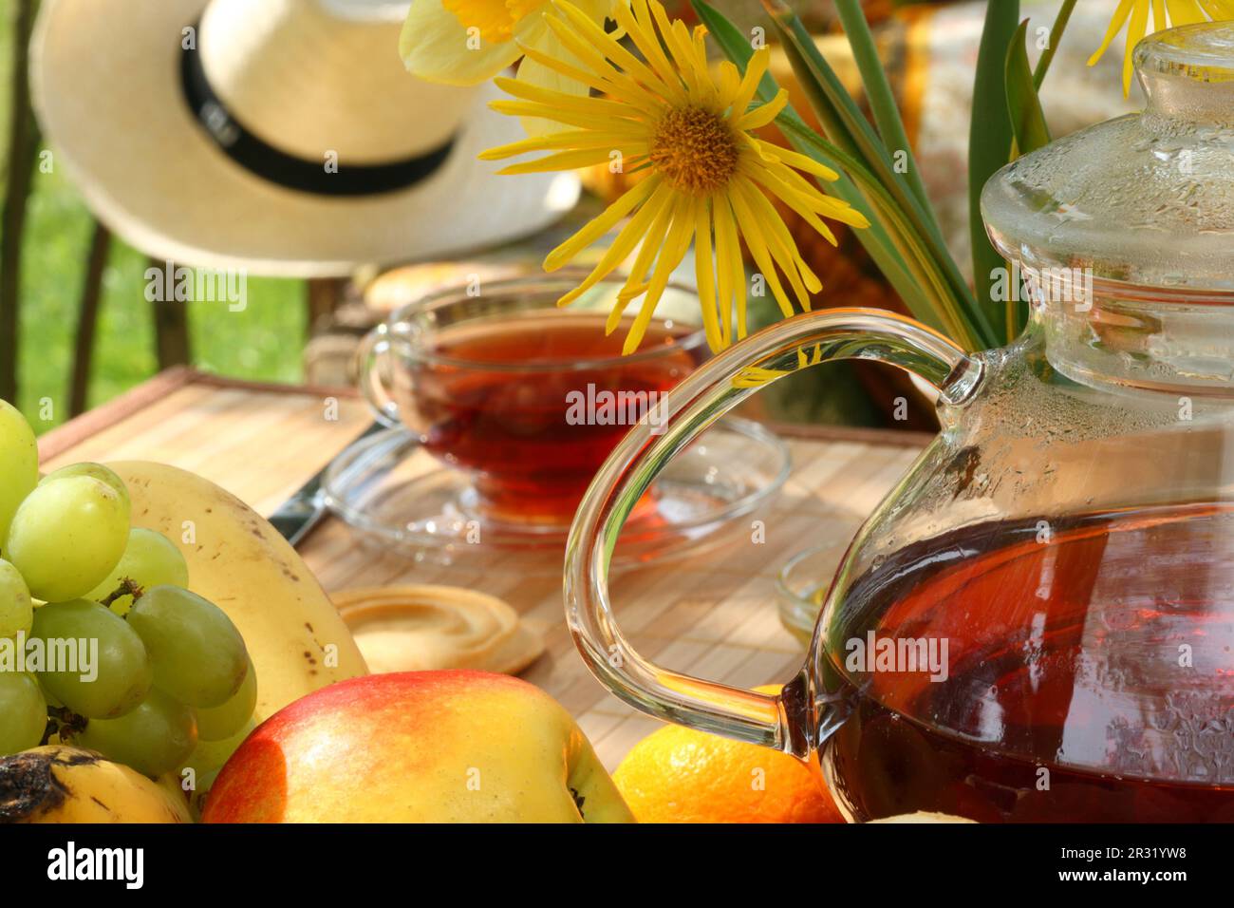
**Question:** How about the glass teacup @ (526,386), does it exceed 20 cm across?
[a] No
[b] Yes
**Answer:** a

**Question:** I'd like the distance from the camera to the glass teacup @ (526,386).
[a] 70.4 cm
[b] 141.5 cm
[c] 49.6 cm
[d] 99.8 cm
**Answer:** a

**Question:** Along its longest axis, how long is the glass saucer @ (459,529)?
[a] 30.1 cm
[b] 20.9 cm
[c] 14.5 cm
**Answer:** c

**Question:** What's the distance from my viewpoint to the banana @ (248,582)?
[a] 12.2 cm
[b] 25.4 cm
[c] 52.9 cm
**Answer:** c

